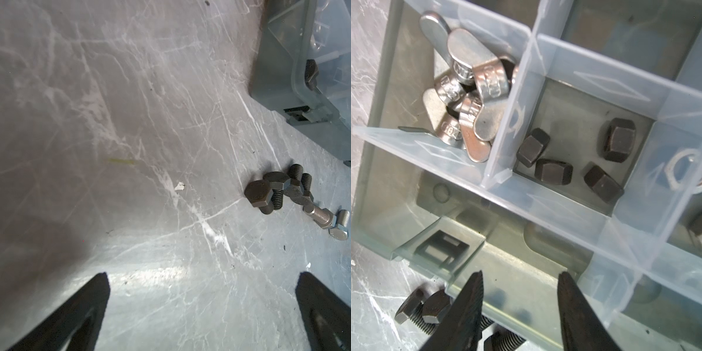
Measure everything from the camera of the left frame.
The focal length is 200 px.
Prompt: Q: lateral offset of the screws located at 257,194 from the end effector's fingertips. Use centimetres. Format: JSON Use signs: + is left.
Response: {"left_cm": -4.9}

Prompt: Tool tip moves 10 centimetres along its heading. Still short of the screws located at 257,194 afterwards? Format: JSON
Response: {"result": false}

